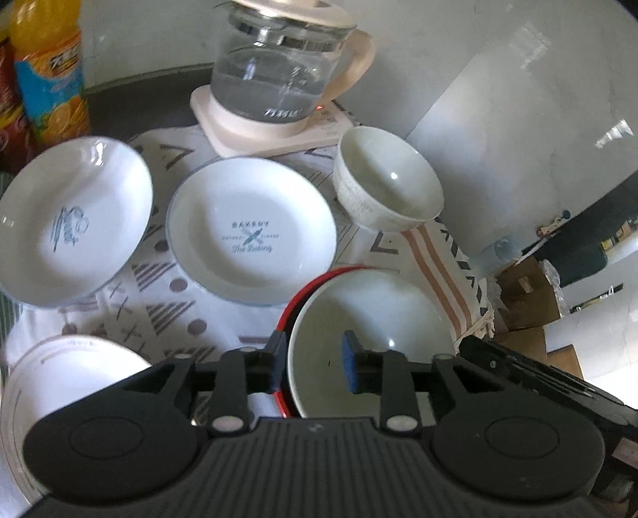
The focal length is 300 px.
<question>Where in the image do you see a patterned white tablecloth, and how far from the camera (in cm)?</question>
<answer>(159, 287), 25.4 cm</answer>
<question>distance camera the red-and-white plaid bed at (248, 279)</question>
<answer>I'd need a view that shows the red-and-white plaid bed, and this one doesn't.</answer>
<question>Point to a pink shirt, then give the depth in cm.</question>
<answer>I can't see the pink shirt here.</answer>
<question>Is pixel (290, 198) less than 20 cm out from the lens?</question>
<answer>Nope.</answer>
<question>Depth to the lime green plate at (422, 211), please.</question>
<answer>I don't see the lime green plate anywhere in the frame.</answer>
